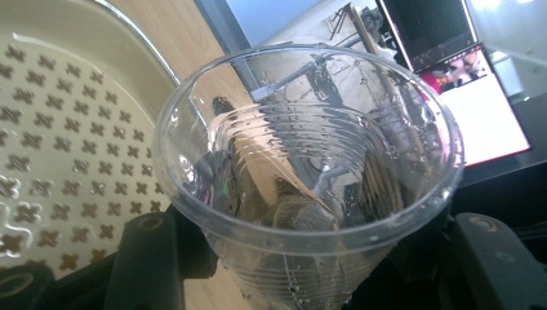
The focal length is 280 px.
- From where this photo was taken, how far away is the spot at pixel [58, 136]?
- around 12.6 cm
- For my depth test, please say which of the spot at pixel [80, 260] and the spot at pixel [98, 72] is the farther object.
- the spot at pixel [98, 72]
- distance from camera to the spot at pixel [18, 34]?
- around 12.7 cm
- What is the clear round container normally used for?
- Holding drinks
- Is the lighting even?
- No, the screen and lights at the upper right are very bright while the lower right is dark.
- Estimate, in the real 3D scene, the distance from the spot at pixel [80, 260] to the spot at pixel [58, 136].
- around 5.6 cm
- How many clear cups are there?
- One
